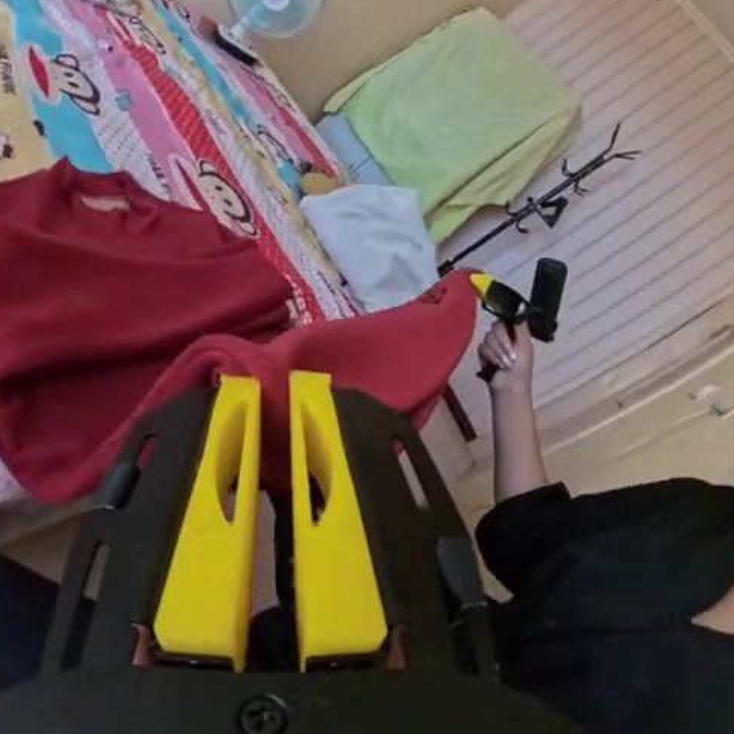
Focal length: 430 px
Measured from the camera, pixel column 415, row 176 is 202 centimeters away.
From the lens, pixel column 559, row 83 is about 179 centimeters away.
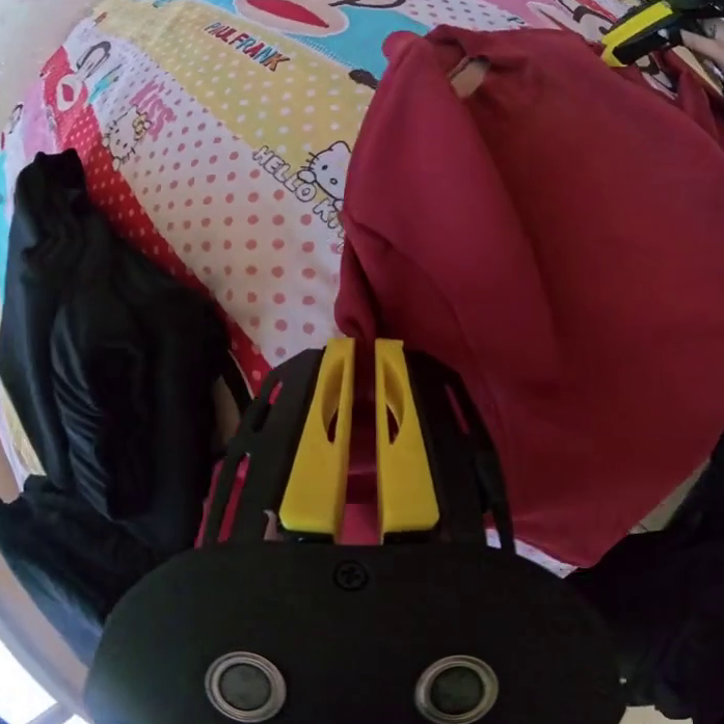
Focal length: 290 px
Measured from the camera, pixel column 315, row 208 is 17 centimeters away.
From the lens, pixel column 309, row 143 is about 16 centimeters away.
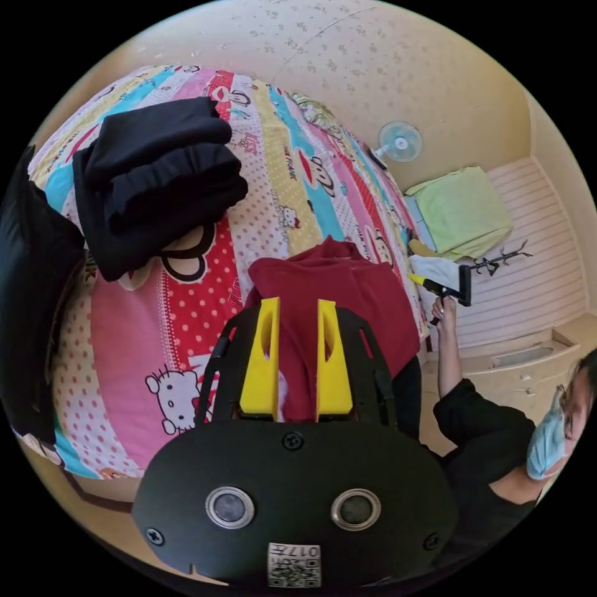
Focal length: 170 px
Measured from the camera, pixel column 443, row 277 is 59 centimeters away.
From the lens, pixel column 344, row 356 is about 8 centimeters away.
